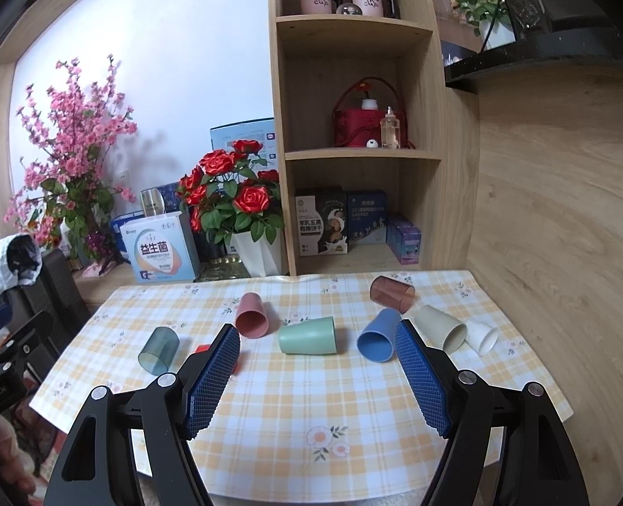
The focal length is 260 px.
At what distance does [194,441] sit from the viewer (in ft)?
0.959

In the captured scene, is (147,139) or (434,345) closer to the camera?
(434,345)

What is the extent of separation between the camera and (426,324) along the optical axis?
46.7 centimetres

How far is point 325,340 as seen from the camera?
0.439m

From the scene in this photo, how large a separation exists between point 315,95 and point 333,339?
32.51 inches

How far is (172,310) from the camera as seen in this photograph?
0.624 metres

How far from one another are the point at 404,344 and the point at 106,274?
4.273ft

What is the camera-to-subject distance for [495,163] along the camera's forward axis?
50.8 cm

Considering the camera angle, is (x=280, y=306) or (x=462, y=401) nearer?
(x=462, y=401)

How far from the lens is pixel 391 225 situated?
2.976 ft

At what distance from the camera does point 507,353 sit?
15.45 inches

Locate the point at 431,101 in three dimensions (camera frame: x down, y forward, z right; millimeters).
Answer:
(-425, 569, 329)

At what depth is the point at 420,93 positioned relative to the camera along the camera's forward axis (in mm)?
616

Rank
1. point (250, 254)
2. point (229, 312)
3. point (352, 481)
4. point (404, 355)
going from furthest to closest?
point (250, 254)
point (229, 312)
point (352, 481)
point (404, 355)

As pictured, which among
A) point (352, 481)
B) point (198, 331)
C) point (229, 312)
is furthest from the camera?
point (229, 312)

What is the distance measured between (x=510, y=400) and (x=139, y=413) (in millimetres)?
129

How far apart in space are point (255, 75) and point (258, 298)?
2.675 ft

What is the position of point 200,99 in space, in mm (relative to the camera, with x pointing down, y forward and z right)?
(-614, 824, -442)

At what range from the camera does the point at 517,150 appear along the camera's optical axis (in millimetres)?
410

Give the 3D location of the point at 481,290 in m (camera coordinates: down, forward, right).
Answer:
(0.101, 0.612, 0.484)

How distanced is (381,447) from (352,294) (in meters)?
0.409

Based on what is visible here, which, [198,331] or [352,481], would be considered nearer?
[352,481]

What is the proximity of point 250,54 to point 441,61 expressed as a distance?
0.688 meters
